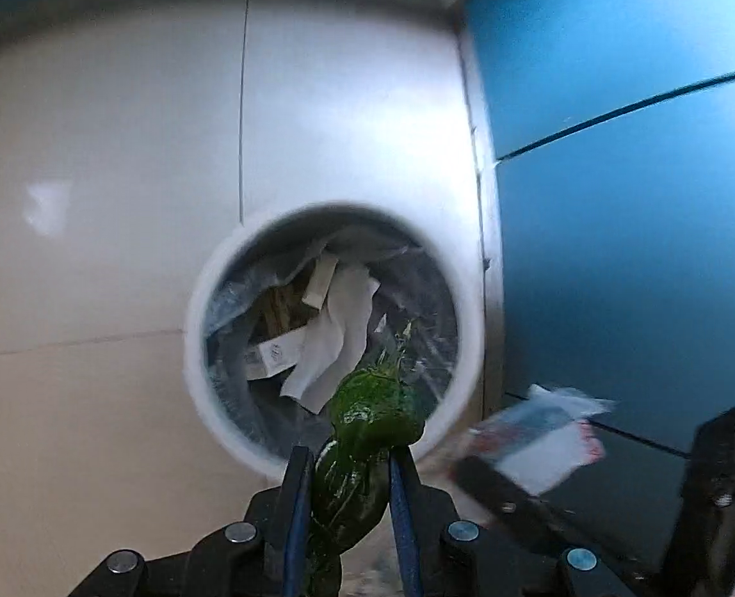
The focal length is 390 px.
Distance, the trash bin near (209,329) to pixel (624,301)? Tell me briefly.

Straight line: 426 mm.

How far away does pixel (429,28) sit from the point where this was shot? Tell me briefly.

685 mm or so.

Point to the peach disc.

I can't answer that: there isn't a peach disc in the photo.

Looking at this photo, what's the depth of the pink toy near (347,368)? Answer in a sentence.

This photo doesn't show any pink toy.

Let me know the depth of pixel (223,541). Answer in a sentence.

The depth is 64 mm.

